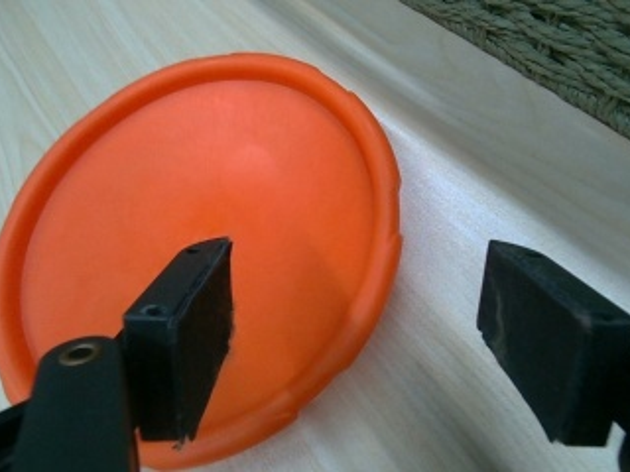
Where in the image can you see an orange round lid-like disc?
(193, 235)

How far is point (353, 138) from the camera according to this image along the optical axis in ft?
0.485

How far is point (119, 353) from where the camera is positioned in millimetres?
64

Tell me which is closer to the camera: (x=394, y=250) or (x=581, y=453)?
(x=581, y=453)

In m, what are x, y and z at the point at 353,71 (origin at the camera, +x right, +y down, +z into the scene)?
(0.017, -0.071, 0.184)

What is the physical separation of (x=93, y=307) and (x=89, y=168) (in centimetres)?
6.1

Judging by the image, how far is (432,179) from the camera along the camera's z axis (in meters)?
0.153

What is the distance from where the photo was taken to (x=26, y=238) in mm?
162

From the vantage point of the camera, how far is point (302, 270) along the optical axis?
0.470ft

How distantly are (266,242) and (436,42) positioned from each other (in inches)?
4.40

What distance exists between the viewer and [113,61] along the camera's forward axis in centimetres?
22.9

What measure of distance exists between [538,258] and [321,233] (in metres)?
0.074

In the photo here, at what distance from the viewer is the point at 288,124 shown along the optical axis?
16.3cm

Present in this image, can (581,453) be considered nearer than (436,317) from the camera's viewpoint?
Yes

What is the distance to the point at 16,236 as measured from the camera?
159 millimetres

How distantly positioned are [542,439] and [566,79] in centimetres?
11.6

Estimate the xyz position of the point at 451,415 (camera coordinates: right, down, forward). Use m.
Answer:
(0.039, 0.051, 0.121)

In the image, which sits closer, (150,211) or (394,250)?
(394,250)
